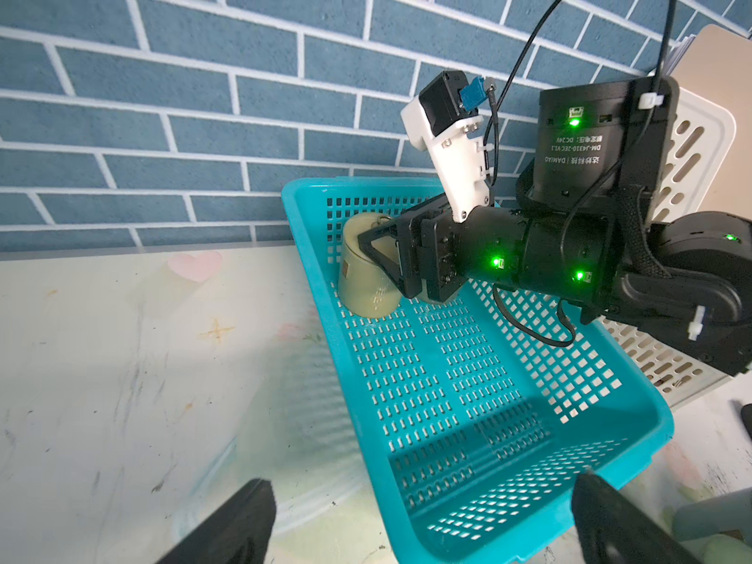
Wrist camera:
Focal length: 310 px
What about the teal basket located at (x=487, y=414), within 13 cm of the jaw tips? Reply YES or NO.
NO
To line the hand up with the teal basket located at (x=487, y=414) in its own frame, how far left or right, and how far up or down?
7.0 cm to the right and 16.9 cm down
